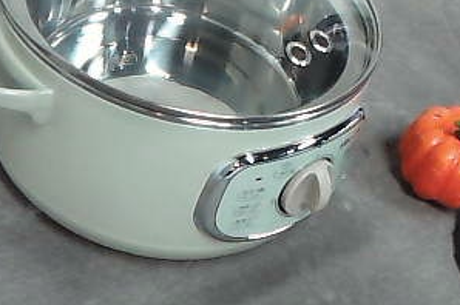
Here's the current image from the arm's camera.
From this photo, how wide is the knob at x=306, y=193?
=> 34 mm
